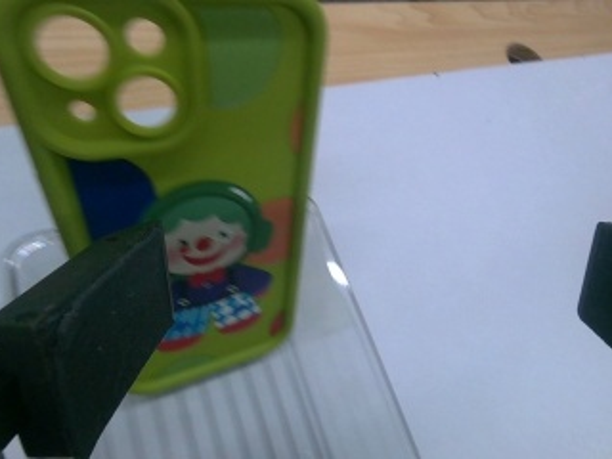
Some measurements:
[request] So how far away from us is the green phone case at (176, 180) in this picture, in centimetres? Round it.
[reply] 12 centimetres
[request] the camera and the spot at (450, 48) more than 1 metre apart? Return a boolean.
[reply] false
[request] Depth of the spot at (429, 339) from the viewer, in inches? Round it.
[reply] 9 inches
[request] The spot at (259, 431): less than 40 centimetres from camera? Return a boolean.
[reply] true
